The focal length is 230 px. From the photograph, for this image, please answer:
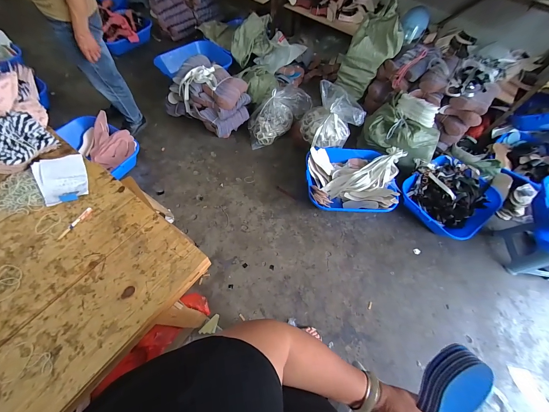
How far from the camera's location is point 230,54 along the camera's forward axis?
2.26 meters

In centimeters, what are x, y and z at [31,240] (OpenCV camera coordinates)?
(-77.8, 11.1, 74.8)

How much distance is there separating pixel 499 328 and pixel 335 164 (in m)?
1.39

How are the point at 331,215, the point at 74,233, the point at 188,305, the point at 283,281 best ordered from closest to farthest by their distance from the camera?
the point at 74,233 → the point at 188,305 → the point at 283,281 → the point at 331,215

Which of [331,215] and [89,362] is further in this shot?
[331,215]

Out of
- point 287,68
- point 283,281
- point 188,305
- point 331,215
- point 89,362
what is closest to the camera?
point 89,362

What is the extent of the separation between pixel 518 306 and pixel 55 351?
2.23 metres

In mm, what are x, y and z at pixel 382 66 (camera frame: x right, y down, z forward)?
(752, -962, 1621)

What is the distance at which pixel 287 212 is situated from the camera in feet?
5.54

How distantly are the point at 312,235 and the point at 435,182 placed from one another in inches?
34.09

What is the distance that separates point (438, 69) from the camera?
57.14 inches

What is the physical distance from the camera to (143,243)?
0.77m

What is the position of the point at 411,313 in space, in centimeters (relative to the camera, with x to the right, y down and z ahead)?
(82.7, 65.0, 140.8)

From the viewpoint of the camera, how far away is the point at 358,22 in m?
1.87

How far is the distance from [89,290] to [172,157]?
4.262ft

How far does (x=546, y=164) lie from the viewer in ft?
4.42

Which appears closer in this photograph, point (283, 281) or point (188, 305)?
point (188, 305)

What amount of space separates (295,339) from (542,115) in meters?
2.05

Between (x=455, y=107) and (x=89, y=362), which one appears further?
(x=455, y=107)

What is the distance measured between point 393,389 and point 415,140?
153.3cm

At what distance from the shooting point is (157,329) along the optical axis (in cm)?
114.7

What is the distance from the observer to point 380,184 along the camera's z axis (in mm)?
1577

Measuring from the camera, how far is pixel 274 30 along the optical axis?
2296mm
